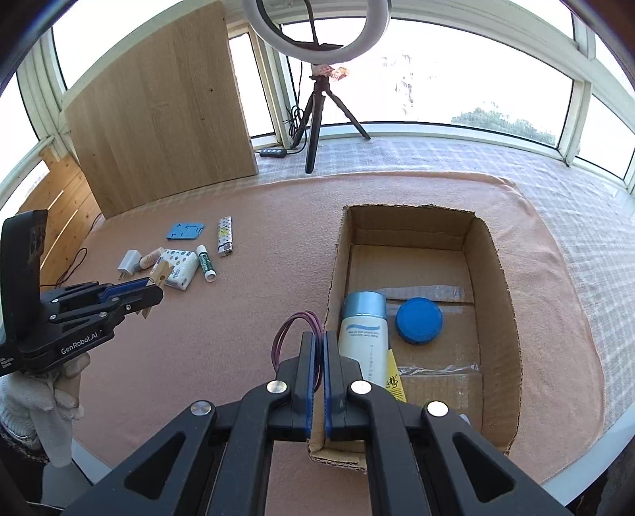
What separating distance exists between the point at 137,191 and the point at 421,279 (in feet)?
2.202

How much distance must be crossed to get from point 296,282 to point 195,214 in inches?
11.07

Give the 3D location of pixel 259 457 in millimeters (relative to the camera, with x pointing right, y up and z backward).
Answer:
(-15, -45, -48)

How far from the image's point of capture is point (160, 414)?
0.218 m

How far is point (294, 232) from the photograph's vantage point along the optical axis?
0.350 metres

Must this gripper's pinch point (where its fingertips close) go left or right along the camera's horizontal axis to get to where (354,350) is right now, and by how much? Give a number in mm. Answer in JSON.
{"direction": "right", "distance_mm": 31}

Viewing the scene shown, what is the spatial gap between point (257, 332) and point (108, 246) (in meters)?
0.507

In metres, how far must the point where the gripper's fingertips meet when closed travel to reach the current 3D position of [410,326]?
0.136

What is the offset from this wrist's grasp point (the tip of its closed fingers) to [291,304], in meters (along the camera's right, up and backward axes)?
(-0.033, 0.003, -0.155)

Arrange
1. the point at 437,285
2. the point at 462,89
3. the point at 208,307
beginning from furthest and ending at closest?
the point at 462,89 > the point at 208,307 > the point at 437,285

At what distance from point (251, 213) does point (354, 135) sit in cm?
32.6

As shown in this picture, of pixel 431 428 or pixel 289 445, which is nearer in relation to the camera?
pixel 431 428

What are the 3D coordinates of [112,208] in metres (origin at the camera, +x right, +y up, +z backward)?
(-0.610, 0.198, -0.516)

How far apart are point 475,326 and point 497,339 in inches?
1.72

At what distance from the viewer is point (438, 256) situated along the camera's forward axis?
283mm

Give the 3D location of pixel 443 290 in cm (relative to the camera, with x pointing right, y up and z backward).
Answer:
(14.3, -1.7, -25.7)

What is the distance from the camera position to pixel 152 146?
0.406m

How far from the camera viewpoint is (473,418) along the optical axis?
0.171 metres

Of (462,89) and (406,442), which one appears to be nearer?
(406,442)

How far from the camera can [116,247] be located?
0.429 m

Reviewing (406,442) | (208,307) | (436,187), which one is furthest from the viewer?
(436,187)

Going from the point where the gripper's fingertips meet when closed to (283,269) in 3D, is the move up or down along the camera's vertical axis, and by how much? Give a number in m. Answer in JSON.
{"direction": "up", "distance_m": 0.045}

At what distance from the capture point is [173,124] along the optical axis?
0.377m

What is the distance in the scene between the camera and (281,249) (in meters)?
0.336

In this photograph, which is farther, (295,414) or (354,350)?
(354,350)

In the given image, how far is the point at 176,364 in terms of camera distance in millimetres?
257

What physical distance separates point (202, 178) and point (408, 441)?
1.875ft
